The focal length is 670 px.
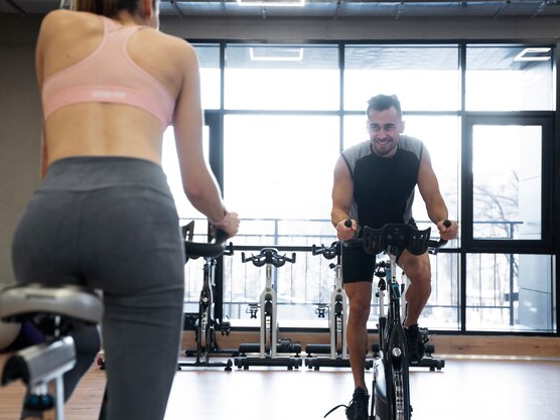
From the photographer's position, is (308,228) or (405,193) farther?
(308,228)

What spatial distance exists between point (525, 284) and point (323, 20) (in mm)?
3394

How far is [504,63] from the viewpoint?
6.89m

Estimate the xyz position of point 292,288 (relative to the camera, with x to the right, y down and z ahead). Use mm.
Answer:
(151, 946, 8049)

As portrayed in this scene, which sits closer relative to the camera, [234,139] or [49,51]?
[49,51]

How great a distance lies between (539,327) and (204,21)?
15.0 ft

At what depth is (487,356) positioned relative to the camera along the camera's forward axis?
639 cm

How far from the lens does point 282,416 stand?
3860 millimetres

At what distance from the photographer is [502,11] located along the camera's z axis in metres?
6.53

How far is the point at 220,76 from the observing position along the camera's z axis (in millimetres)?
6826

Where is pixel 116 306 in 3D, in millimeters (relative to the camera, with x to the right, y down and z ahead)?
(-295, 174, 1199)

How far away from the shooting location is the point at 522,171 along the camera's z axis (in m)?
6.80

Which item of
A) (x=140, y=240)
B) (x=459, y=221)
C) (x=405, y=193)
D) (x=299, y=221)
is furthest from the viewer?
(x=299, y=221)

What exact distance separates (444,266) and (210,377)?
3.23m

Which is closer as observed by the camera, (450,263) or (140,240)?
(140,240)

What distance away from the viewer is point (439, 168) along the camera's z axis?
6.89m

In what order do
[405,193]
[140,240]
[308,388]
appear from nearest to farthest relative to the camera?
1. [140,240]
2. [405,193]
3. [308,388]

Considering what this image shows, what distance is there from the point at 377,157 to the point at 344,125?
11.4 feet

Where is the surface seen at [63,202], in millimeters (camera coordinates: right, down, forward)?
(-376, -12, 1158)

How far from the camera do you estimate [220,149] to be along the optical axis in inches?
268

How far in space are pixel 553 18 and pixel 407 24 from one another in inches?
57.1

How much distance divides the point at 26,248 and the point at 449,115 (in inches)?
239

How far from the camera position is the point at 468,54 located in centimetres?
684
